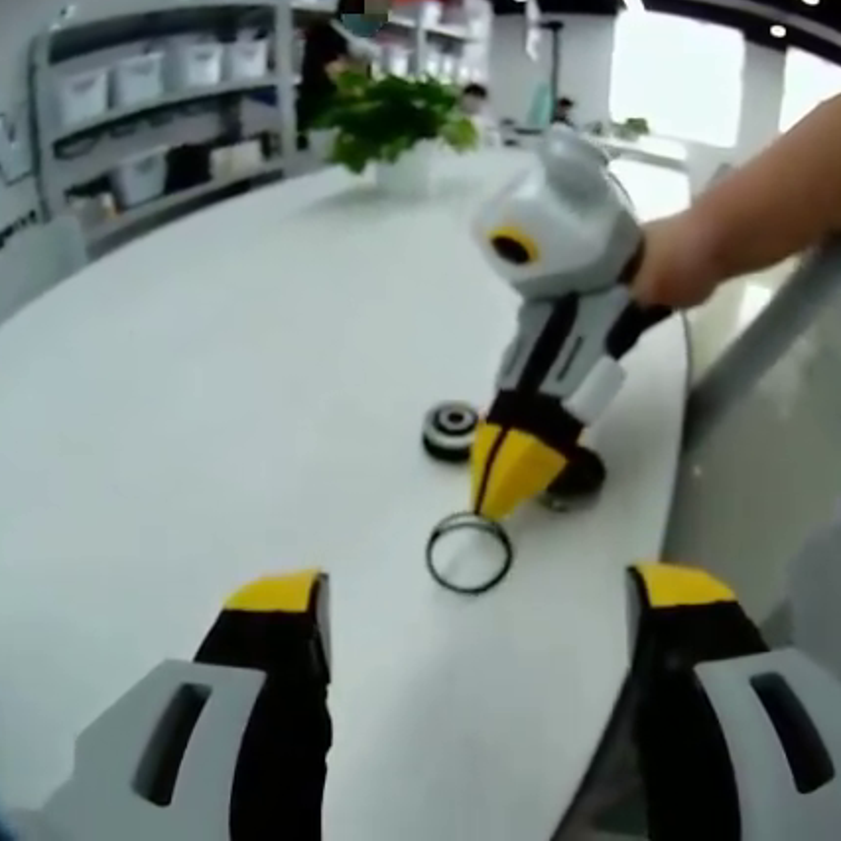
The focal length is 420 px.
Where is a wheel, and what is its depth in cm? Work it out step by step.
Location: (448, 432)
Opposite edges: (442, 459), (455, 401)
Size in the image = sqrt((455 - 442)^2 + (459 - 401)^2) = 59 px
Real size ≈ 3.9 cm
Depth = focal length * real size / size in the image = 420 * 3.9 / 59 = 27.8 cm
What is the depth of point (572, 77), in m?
4.040
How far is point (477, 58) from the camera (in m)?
3.513
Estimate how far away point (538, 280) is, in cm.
22.1
